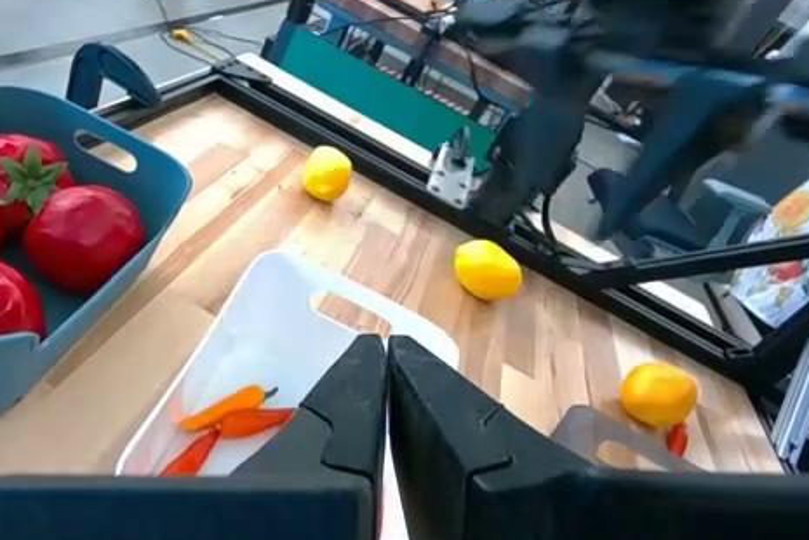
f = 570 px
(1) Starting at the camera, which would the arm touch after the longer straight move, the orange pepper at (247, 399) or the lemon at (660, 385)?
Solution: The lemon
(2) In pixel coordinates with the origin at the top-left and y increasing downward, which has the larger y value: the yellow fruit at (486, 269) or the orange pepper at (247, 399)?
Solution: The orange pepper
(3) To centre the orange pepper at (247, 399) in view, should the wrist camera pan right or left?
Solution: Left
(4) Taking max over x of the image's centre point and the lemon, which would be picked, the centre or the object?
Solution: The object
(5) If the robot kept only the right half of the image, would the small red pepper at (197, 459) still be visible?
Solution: No
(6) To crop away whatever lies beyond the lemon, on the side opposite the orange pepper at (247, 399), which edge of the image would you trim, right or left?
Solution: Right
